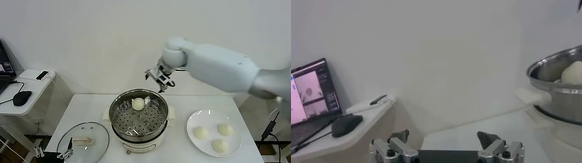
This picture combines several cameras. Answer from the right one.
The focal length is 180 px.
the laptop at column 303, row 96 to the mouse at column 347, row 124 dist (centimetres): 44
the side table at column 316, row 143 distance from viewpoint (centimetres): 49
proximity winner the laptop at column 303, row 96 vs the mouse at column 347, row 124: mouse
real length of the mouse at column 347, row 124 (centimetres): 9
